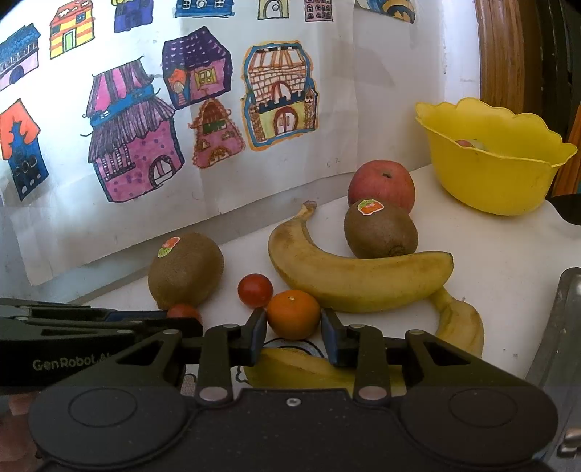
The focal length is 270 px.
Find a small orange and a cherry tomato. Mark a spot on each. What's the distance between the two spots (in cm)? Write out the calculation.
Small orange: pixel (293, 313), depth ≈ 15.7 cm
Cherry tomato: pixel (255, 289), depth ≈ 18.3 cm
Gap in the image plane ≈ 2.8 cm
Depth gap = 18.3 - 15.7 = 2.6 cm
Distance = sqrt(gap in the image plane^2 + depth gap^2) = sqrt(2.8^2 + 2.6^2) = 3.8 cm
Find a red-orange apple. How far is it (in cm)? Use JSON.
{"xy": [382, 180], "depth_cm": 23.4}
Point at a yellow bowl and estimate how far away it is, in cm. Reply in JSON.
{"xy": [509, 177], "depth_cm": 19.6}
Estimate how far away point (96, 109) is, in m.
0.14
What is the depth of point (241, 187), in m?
0.24
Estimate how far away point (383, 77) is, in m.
0.27
